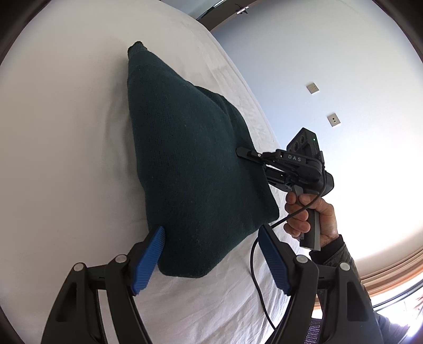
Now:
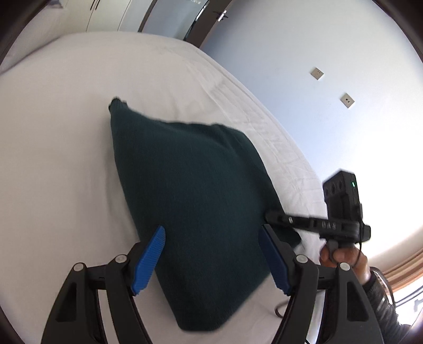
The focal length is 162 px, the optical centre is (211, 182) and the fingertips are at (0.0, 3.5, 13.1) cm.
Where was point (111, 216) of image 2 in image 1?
[107, 148]
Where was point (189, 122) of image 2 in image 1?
[196, 85]
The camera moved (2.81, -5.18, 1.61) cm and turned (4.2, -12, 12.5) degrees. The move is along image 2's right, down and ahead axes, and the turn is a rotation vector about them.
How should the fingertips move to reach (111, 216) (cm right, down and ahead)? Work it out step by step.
Same point in image 1: (107, 148)
Lens distortion: too large to triangulate
Depth ≈ 15.7 cm
Right of the camera ≈ -11.6 cm
Down from the camera ≈ 3.9 cm
From the fingertips = (right, down, depth) − fingertips = (-11.6, 3.9, 15.7) − (0.0, 3.5, 13.1) = (-11.6, 0.4, 2.6) cm
Between the fingers? no
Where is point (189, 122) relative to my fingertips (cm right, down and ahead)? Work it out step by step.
Same point in image 1: (196, 85)
Lens distortion: too large to triangulate
Depth ≈ 30.3 cm
Right of the camera ≈ -4.4 cm
Down from the camera ≈ -11.9 cm
From the fingertips = (right, down, depth) − fingertips = (-4.4, -11.9, 30.3) − (0.0, 3.5, 13.1) = (-4.4, -15.4, 17.2) cm
Between the fingers? no
